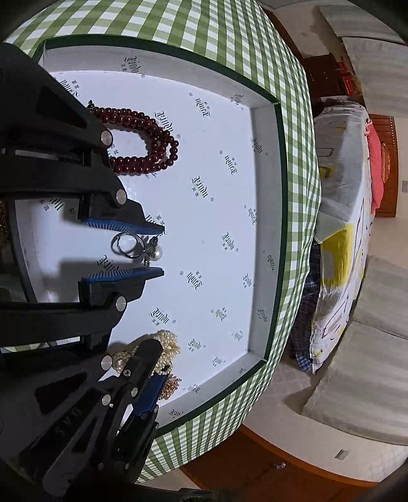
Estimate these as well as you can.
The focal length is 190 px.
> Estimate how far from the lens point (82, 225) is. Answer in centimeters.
9.9
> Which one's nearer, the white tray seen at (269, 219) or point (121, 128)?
point (121, 128)
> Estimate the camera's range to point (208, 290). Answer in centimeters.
17.8
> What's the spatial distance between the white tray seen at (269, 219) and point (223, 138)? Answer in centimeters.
9.5
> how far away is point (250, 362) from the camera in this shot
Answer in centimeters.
23.8
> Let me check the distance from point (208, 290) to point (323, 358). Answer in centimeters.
145.9
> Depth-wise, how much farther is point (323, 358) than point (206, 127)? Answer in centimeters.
92.9
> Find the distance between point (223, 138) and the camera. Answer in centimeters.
15.3
